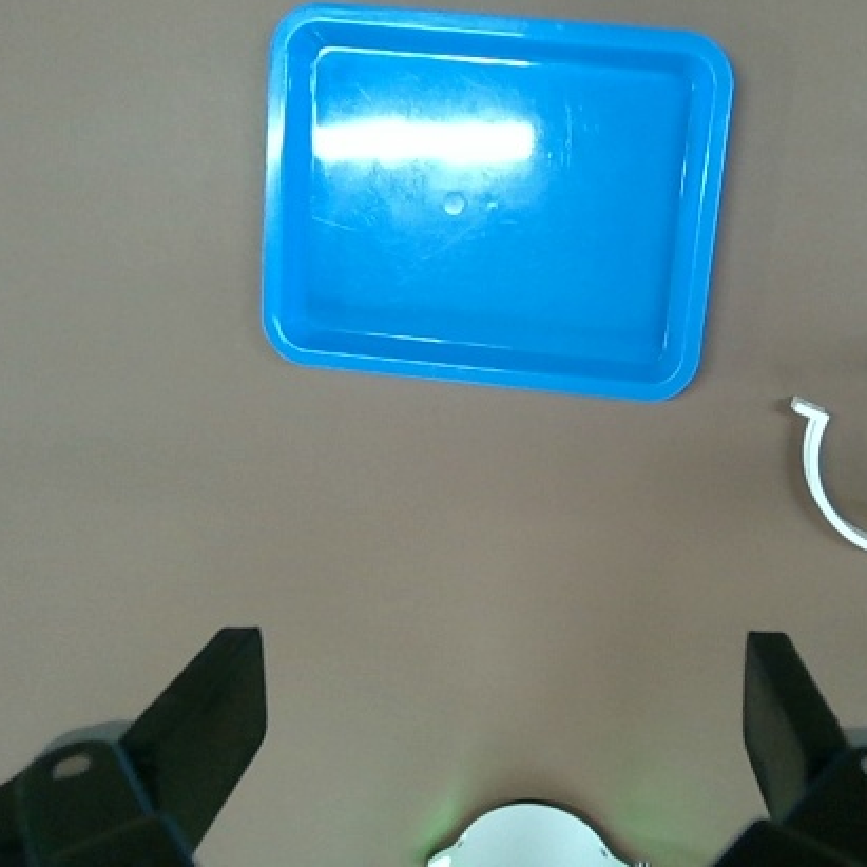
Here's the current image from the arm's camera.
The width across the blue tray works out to 330 mm.
